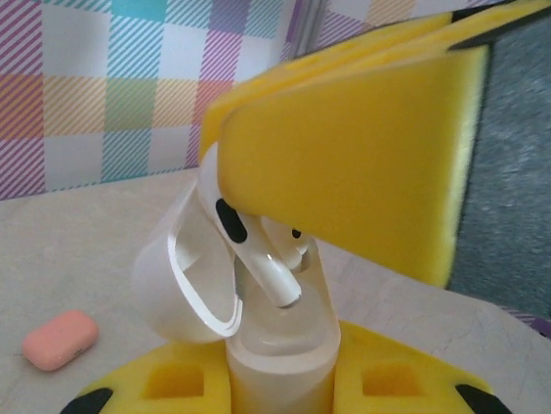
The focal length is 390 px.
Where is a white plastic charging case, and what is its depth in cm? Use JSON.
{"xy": [183, 282], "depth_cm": 5.8}
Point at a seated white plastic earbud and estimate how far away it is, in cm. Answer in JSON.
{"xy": [243, 233], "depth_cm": 6.6}
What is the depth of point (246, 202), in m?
0.061
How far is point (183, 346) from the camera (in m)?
0.072
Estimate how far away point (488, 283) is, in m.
0.057
